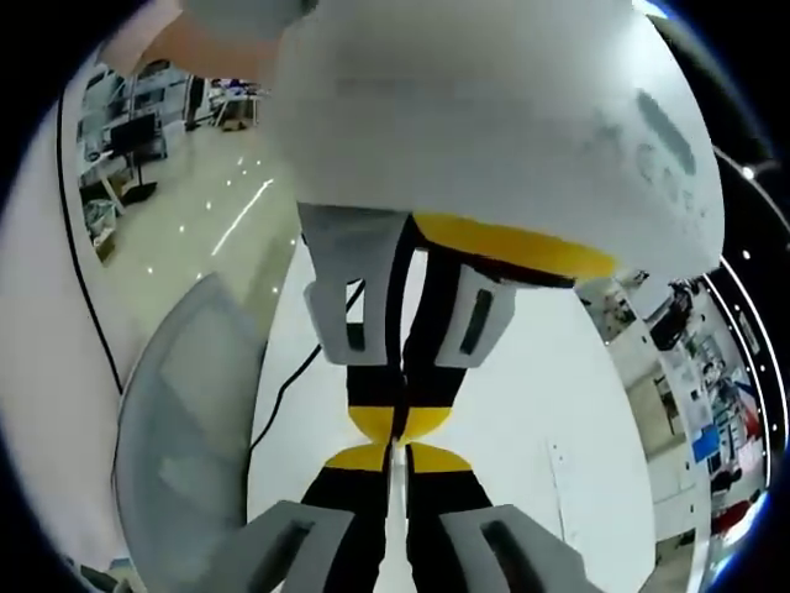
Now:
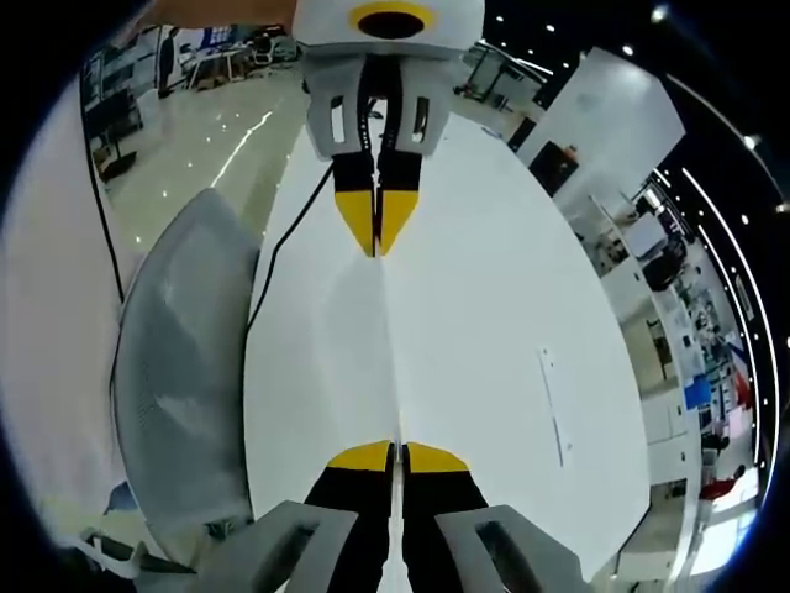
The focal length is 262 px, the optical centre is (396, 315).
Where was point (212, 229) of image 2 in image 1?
[220, 311]
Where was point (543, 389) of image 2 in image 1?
[550, 481]
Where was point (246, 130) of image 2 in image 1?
[264, 181]
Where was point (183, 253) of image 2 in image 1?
[188, 339]
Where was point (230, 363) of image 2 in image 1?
[234, 454]
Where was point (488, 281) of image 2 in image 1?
[501, 375]
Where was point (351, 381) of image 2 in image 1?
hidden
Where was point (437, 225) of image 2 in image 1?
hidden
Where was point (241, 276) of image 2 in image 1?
[248, 362]
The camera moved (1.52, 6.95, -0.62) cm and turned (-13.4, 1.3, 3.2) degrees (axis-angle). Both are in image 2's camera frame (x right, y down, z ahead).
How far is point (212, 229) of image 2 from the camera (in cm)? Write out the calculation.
Match in image 1: (220, 311)
Lens distortion: too large to triangulate
Estimated depth ≈ 32.3 cm
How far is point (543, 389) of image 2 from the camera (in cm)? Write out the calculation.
Match in image 1: (550, 481)
Lens distortion: too large to triangulate
Estimated depth ≈ 48.0 cm
